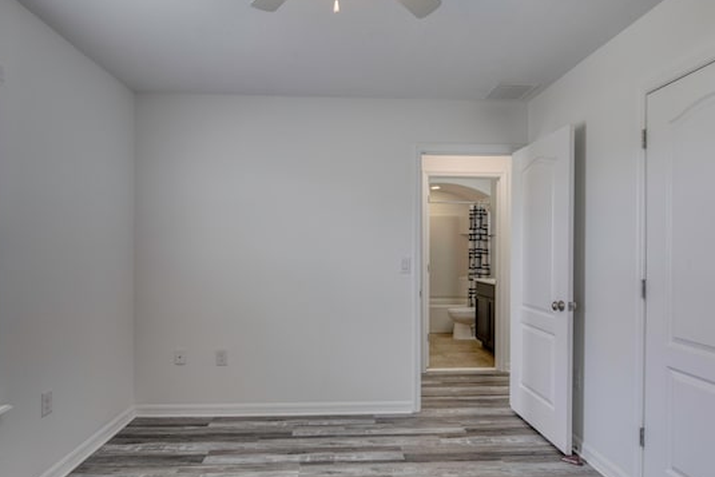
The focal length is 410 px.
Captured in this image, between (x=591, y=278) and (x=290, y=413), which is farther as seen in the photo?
(x=290, y=413)

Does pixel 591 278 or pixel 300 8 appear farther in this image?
pixel 591 278

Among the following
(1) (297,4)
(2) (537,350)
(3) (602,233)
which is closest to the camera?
(1) (297,4)

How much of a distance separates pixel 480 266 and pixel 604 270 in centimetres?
422

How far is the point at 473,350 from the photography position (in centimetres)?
521

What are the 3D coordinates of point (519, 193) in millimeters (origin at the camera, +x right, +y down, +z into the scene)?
(1212, -336, 3138)

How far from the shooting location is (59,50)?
2.29 metres

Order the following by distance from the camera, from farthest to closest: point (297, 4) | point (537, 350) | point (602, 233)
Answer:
point (537, 350), point (602, 233), point (297, 4)

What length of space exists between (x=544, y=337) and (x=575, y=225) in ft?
2.51

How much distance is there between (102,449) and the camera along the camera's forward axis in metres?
2.54

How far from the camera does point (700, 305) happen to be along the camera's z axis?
5.74 ft

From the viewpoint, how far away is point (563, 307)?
252 cm

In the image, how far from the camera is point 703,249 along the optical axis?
1741mm

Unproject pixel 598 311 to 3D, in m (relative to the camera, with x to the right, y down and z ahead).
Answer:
(1.41, 0.43, 2.42)

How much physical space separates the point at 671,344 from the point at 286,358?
2.40 m

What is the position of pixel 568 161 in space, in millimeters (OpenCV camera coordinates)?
(1278, -466, 2546)

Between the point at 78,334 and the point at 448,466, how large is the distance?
2321mm

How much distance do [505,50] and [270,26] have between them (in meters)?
1.35

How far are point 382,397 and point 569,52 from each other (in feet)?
8.73

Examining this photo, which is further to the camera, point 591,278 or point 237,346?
point 237,346

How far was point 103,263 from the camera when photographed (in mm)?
2692

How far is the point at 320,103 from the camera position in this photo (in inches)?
127

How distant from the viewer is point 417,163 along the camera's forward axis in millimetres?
3282
